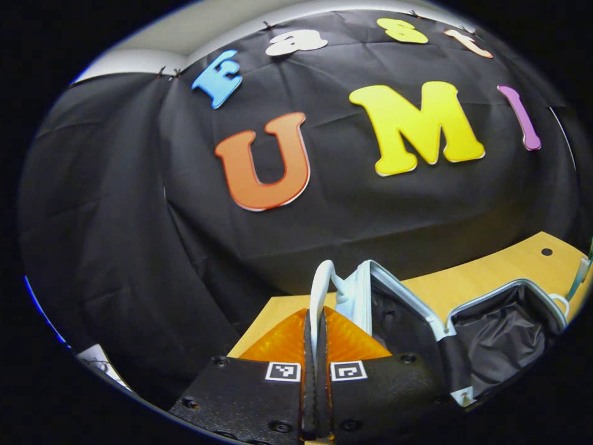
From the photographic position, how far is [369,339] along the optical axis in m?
0.083

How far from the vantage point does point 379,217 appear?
1.473 ft

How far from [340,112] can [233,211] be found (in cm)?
43.2

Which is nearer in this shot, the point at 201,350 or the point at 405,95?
the point at 405,95

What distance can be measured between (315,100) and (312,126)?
94mm

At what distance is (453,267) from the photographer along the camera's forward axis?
0.413 m

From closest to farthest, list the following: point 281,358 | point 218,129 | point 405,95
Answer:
point 281,358 < point 405,95 < point 218,129

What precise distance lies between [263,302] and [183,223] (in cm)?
39.8

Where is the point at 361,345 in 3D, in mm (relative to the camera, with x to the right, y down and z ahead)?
(31, 73, 79)

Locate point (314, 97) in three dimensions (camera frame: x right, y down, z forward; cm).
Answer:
(3.7, -38.7, 43.0)

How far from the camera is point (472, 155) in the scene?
1.089 feet

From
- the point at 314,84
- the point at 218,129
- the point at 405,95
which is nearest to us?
the point at 405,95

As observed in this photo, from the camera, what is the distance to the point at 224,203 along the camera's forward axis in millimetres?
560

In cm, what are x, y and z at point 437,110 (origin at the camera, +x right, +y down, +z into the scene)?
(36.3, -34.6, 33.6)

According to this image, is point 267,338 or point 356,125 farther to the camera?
point 356,125

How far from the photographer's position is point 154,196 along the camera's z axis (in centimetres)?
52.6

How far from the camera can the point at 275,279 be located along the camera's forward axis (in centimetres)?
56.9

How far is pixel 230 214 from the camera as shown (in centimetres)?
56.1

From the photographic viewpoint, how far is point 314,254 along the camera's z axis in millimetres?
517

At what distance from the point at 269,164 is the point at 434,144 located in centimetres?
44.2

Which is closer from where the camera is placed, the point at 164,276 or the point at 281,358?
the point at 281,358

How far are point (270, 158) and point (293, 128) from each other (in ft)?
0.361

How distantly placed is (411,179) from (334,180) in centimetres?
19.2
